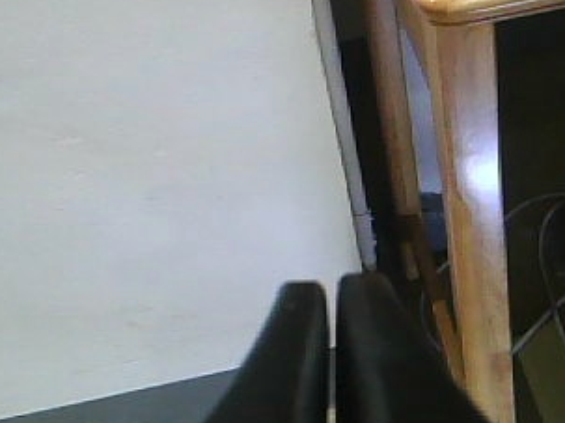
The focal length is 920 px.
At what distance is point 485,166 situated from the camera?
2.166 ft

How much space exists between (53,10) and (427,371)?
0.814 metres

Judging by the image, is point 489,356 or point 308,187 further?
point 308,187

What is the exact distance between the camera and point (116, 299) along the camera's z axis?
1.099 meters

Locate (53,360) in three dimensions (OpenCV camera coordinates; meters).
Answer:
(-0.274, 0.177, 1.156)

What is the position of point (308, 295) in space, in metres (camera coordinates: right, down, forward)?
(0.003, 0.010, 0.115)

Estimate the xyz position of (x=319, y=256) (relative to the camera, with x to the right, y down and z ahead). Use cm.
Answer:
(4.4, 5.2, 108.7)

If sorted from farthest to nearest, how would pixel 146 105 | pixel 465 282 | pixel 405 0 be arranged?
pixel 146 105 → pixel 465 282 → pixel 405 0

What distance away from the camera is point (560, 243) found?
142.6cm

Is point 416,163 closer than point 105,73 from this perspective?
No

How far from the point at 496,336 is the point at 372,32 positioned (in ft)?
1.651

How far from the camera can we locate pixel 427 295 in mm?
1249

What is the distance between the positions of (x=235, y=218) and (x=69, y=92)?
0.237 metres

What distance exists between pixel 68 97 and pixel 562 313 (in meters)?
0.780

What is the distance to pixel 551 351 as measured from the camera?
1.284 metres

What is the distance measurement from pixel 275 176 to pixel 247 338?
25.7 cm

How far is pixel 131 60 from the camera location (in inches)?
35.13

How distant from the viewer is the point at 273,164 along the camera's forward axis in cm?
99.1

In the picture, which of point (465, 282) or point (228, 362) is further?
point (228, 362)

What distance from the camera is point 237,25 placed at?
2.874ft

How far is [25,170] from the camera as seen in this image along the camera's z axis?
0.966 metres

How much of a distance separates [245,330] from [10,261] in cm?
29.1

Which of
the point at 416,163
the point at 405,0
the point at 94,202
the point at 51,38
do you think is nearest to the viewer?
the point at 405,0
